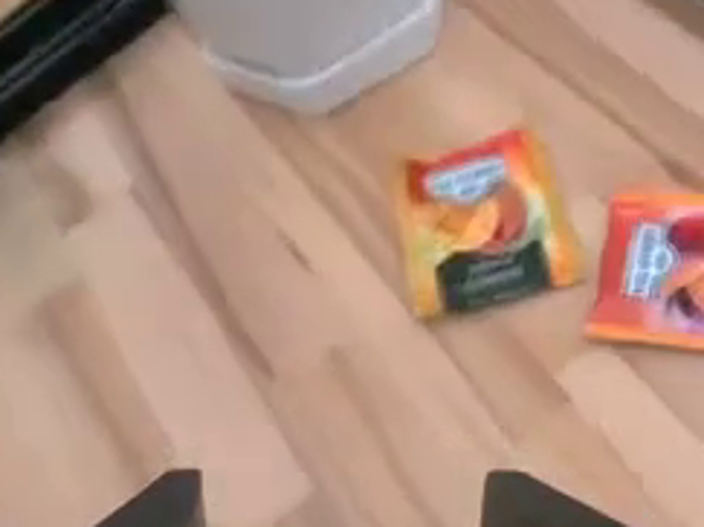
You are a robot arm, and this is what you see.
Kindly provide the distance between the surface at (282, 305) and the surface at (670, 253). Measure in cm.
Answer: 15.6 centimetres
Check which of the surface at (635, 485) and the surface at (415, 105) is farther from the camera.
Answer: the surface at (415, 105)
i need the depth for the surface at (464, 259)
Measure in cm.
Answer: 38.6 centimetres
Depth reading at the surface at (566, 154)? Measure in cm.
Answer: 40.3 centimetres
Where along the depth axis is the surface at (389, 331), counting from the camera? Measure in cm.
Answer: 38.3 centimetres
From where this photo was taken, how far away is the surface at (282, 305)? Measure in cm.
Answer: 40.8 centimetres
